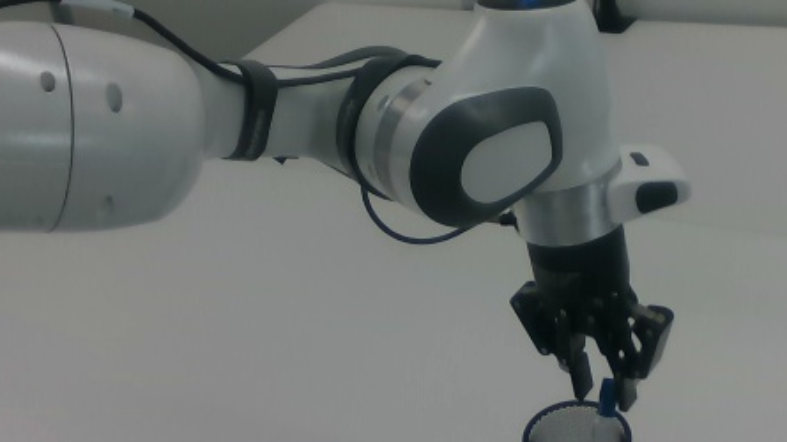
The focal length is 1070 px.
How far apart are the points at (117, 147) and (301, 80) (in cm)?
21.3
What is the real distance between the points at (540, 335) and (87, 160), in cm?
44.9
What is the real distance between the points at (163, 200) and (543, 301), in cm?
37.2
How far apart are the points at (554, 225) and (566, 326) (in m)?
0.119
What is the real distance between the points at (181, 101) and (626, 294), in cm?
39.1
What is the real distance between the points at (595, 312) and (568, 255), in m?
0.069
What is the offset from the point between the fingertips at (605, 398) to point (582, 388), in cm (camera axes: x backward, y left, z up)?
-0.2, 1.9, 0.9
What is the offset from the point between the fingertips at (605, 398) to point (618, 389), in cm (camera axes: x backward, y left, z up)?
3.2, -0.5, 1.2
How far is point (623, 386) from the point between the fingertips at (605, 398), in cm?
3.6
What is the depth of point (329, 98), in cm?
74.1
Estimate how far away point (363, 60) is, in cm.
75.2
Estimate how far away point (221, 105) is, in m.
0.681
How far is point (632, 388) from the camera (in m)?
0.864
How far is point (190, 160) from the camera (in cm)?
57.3
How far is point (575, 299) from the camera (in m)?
0.801
